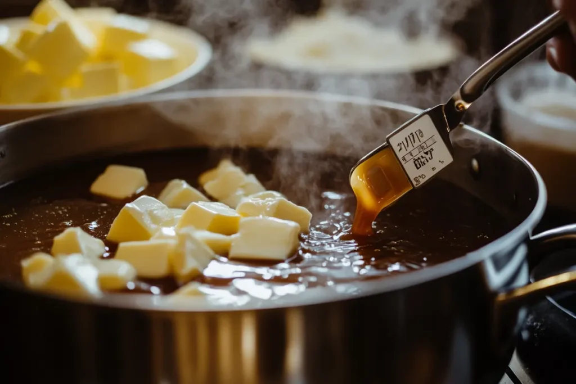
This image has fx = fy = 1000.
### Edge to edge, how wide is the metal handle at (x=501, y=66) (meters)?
Somewhere near 0.010 meters.

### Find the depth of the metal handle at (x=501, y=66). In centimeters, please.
Estimated at 49.2 centimeters.

